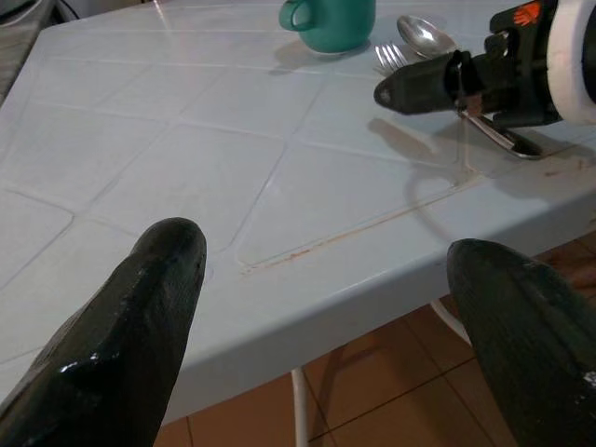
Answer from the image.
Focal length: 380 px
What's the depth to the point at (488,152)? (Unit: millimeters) 217 millimeters
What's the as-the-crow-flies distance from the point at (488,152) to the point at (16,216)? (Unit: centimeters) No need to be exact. 29 centimeters
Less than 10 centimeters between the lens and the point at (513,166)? No
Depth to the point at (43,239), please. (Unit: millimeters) 216 millimeters
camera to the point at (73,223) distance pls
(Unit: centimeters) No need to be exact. 22 centimeters
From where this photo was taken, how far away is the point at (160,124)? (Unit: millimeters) 306 millimeters
